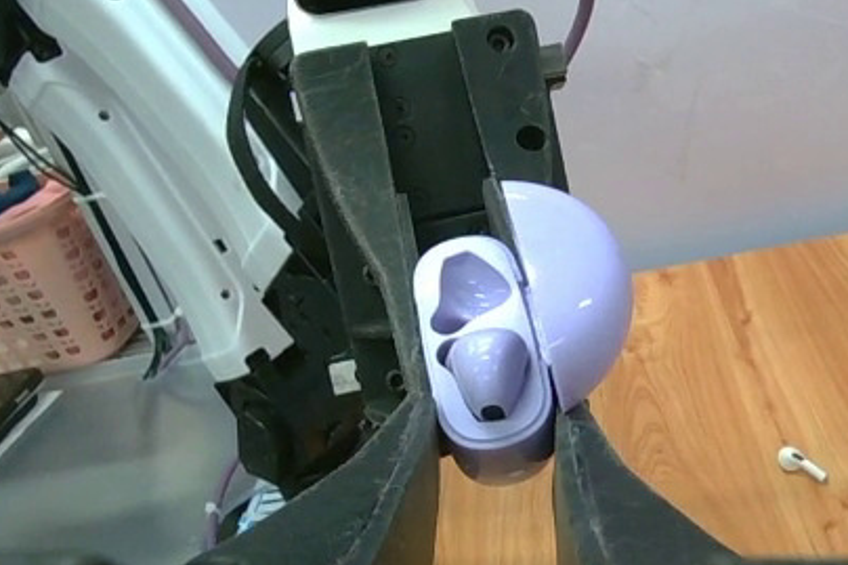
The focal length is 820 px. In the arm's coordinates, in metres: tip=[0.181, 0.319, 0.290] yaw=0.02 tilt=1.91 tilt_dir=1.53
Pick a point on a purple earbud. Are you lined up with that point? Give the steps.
Purple earbud: at (492, 374)
Spot straight below the gripper: (497, 417)
Offset right in the picture: about 0.003 m
Offset up in the picture: about -0.008 m, ignoring height (the point only appears above the landing spot because of the viewpoint)
Picture right, in the arm's axes = (cos(yaw), sin(yaw)) = (cos(0.02), sin(0.02)) = (1.000, 0.020)
Picture up, in the arm's axes = (-sin(yaw), cos(yaw)) = (-0.020, 1.000)
Move = offset right * picture right + offset up * picture up = 0.003 * (1.000, 0.020) + (-0.008) * (-0.020, 1.000) = (0.003, -0.008) m
Target = tip + move = (0.181, 0.319) + (0.003, -0.008) = (0.184, 0.311) m
Distance to move = sqrt(0.003^2 + (-0.008)^2) = 0.009 m
Lined up (within 0.02 m)? 0.009 < 0.02, so yes
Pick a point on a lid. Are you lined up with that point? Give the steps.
Lid: at (571, 305)
Spot straight below the gripper: (497, 417)
Offset right in the picture: about 0.018 m
Offset up in the picture: about -0.003 m
Picture right, in the arm's axes = (cos(yaw), sin(yaw)) = (cos(0.02), sin(0.02)) = (1.000, 0.020)
Picture up, in the arm's axes = (-sin(yaw), cos(yaw)) = (-0.020, 1.000)
Move = offset right * picture right + offset up * picture up = 0.018 * (1.000, 0.020) + (-0.003) * (-0.020, 1.000) = (0.018, -0.003) m
Target = tip + move = (0.181, 0.319) + (0.018, -0.003) = (0.199, 0.316) m
Distance to move = sqrt(0.018^2 + (-0.003)^2) = 0.018 m
Lined up (within 0.02 m)? 0.018 < 0.02, so yes
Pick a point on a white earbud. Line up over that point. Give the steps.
White earbud: at (804, 465)
Spot straight below the gripper: (497, 417)
Offset right in the picture: about 0.126 m
Offset up in the picture: about 0.268 m, ignoring height (the point only appears below the landing spot because of the viewpoint)
Picture right, in the arm's axes = (cos(yaw), sin(yaw)) = (cos(0.02), sin(0.02)) = (1.000, 0.020)
Picture up, in the arm's axes = (-sin(yaw), cos(yaw)) = (-0.020, 1.000)
Move = offset right * picture right + offset up * picture up = 0.126 * (1.000, 0.020) + 0.268 * (-0.020, 1.000) = (0.121, 0.271) m
Target = tip + move = (0.181, 0.319) + (0.121, 0.271) = (0.302, 0.590) m
Distance to move = sqrt(0.121^2 + 0.271^2) = 0.297 m
Lined up already (within 0.02 m)? 0.297 >= 0.02, so no
